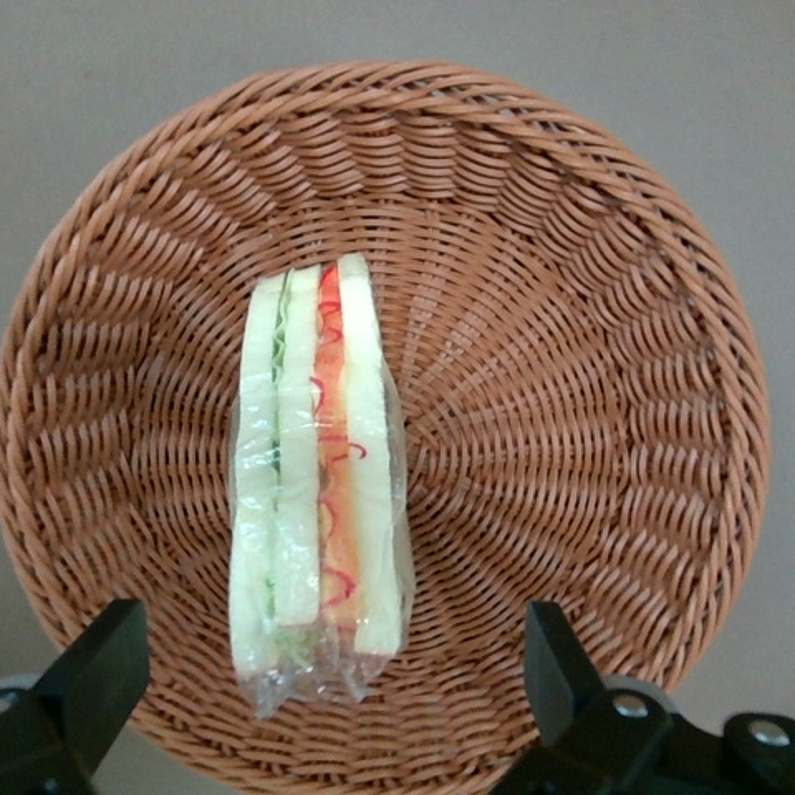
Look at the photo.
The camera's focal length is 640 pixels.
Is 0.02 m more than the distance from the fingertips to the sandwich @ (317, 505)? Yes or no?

No.

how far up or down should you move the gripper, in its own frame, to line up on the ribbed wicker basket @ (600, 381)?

Up 43 mm.

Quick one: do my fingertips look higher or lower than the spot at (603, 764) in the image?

Higher.

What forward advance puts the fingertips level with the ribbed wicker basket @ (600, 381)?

About 122 mm.

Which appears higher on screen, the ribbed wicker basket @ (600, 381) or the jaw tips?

The ribbed wicker basket @ (600, 381).

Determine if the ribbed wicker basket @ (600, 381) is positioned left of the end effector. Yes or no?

No.

